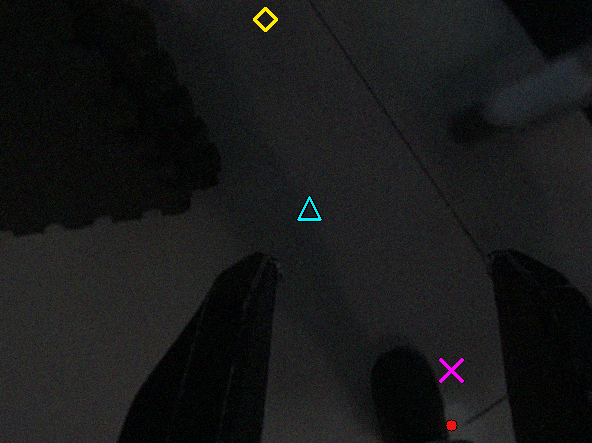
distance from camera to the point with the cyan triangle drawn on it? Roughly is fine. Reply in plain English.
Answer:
The z-distance from the camera to the point with the cyan triangle drawn on it is 643 mm.
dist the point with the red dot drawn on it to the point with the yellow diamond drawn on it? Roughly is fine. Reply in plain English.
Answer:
A string stretched from the point with the red dot drawn on it to the point with the yellow diamond drawn on it would measure 458 mm.
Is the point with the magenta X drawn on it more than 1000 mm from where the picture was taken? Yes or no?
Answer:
No
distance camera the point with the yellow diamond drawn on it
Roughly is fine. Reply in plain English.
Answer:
Seen from the camera, the point with the yellow diamond drawn on it lies at a depth of 657 mm.
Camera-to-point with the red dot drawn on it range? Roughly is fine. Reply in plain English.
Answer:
Relative to the camera, the point with the red dot drawn on it sits at a depth of 623 mm.
